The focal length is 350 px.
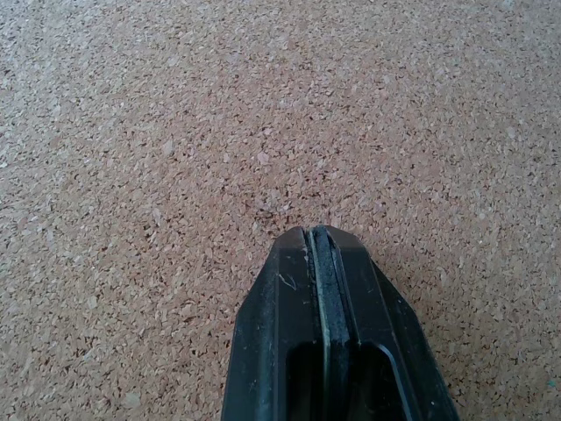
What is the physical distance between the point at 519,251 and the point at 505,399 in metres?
0.043

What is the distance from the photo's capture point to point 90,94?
0.127 m

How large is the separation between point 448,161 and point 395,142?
0.062 feet

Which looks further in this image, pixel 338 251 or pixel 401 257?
pixel 401 257

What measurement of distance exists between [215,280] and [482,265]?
0.266 feet

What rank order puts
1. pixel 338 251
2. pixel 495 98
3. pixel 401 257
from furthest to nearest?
pixel 495 98 → pixel 401 257 → pixel 338 251

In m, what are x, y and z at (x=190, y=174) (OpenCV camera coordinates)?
(-0.030, -0.012, 0.115)

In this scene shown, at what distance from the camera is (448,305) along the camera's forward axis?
10.1 centimetres

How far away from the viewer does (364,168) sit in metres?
0.116

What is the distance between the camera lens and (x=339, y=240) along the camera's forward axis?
0.290 ft

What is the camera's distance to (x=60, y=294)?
0.101 m

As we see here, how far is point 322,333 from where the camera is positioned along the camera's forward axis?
0.203 ft

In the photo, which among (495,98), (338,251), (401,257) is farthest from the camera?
(495,98)

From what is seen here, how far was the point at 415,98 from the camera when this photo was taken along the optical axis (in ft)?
0.416

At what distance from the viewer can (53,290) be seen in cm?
10.1

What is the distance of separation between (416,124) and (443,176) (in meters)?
0.021

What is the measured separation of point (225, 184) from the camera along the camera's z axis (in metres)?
0.114

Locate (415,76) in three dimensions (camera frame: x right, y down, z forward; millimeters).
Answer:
(51, -52, 131)

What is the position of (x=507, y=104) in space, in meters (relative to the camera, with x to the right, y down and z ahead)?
(0.084, -0.040, 0.126)

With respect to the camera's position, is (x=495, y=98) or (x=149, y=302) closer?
(x=149, y=302)

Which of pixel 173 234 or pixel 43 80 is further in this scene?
pixel 43 80

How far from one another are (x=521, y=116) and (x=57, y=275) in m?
0.166

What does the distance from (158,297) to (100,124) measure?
6.6 cm
